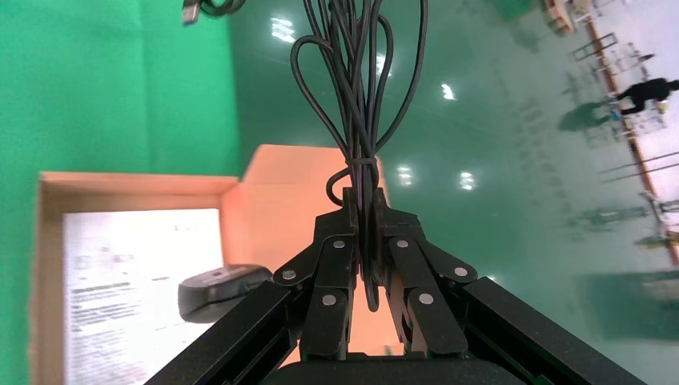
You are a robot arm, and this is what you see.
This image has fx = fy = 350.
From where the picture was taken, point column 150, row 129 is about 37.4 cm away.
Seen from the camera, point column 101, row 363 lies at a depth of 29.9 cm.
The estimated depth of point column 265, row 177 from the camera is 38.3 cm.
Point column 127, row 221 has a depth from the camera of 33.4 cm.
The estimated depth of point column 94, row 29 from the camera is 37.1 cm.
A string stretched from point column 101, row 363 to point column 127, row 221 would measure 12.5 cm.
